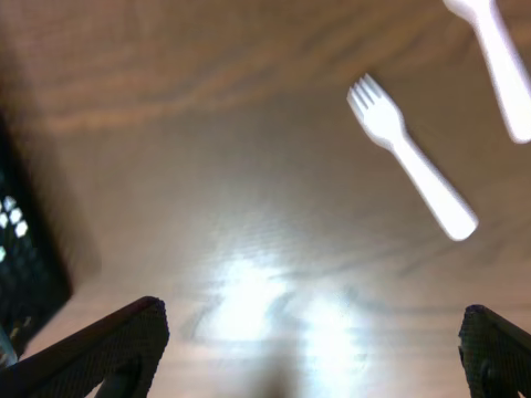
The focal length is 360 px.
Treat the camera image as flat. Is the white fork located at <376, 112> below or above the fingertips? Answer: above
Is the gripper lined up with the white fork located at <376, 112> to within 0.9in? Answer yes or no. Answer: no
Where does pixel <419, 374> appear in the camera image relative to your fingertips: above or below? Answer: below
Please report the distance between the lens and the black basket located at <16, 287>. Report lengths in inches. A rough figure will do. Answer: 12in
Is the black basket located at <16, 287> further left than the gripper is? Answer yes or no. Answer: yes
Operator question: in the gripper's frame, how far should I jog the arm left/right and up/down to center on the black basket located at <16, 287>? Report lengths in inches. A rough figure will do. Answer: left 10in; down 5in
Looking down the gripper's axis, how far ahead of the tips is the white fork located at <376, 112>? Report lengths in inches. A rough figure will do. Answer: 9in
